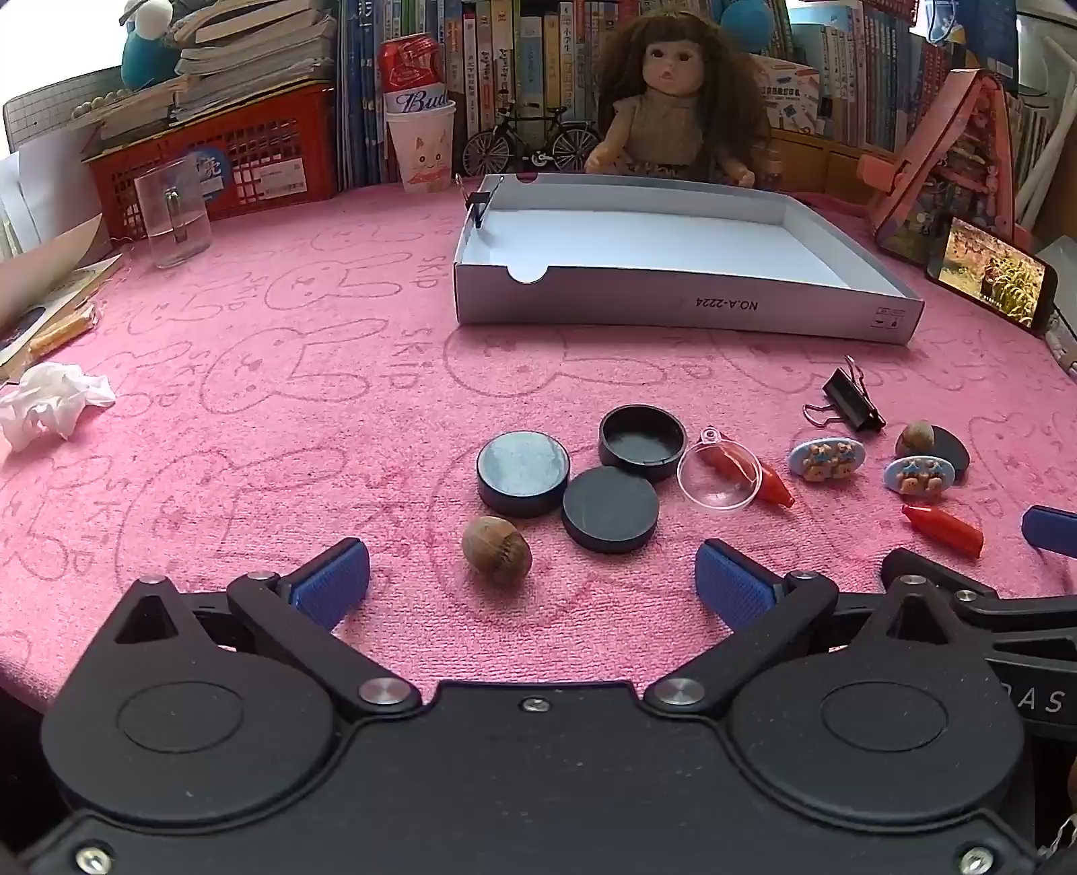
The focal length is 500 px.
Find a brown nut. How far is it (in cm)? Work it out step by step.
Location: (495, 548)
Endpoints: (470, 523), (524, 577)
Apparent span = sqrt((524 - 470)^2 + (577 - 523)^2) = 76 px
Real span ≈ 2.4 cm
Depth = focal length * real span / apparent span = 500 * 2.4 / 76 = 15.8 cm
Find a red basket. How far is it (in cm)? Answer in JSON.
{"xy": [278, 138], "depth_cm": 47.3}
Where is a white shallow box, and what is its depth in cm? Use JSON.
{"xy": [559, 247], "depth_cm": 36.0}
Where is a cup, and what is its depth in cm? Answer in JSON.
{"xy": [169, 192], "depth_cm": 35.1}
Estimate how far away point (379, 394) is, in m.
0.227
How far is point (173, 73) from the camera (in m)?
0.380
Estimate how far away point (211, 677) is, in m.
0.054
